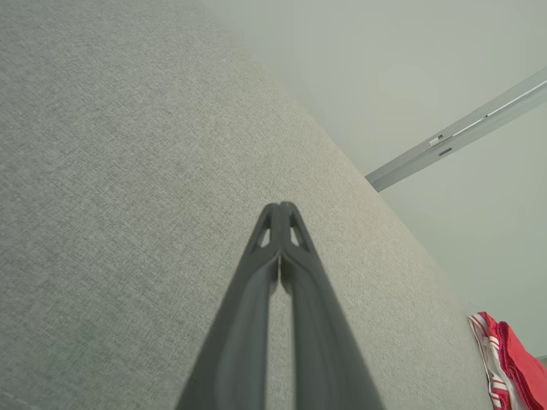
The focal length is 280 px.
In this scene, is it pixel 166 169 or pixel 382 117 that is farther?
pixel 382 117

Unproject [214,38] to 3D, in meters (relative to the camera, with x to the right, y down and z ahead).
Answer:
(-0.078, -0.220, 0.355)

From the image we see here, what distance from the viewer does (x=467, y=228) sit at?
2.876 feet

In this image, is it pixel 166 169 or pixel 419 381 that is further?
pixel 419 381

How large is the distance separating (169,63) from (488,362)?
2.201 ft

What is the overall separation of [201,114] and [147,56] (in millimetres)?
70

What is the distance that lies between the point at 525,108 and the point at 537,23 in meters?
0.185

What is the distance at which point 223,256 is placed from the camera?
0.662 ft

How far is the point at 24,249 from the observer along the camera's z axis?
0.131 metres

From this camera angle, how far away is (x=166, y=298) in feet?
0.545

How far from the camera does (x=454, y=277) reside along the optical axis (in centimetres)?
100.0

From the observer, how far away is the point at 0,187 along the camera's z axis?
0.433 ft

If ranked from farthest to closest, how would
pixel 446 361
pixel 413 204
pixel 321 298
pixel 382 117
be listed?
pixel 413 204 > pixel 382 117 > pixel 446 361 > pixel 321 298

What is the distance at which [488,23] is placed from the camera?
1.858ft

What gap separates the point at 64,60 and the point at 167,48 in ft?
0.365

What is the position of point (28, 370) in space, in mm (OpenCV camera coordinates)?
(-110, 75, 119)

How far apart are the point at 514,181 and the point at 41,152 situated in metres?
1.003

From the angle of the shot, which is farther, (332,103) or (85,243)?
(332,103)

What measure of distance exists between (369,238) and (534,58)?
619 mm

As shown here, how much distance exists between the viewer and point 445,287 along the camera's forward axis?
534 mm

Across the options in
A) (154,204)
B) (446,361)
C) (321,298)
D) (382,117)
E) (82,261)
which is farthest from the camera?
(382,117)

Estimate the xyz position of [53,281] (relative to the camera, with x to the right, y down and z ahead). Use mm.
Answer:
(-109, 38, 135)

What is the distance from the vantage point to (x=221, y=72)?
31.8 cm
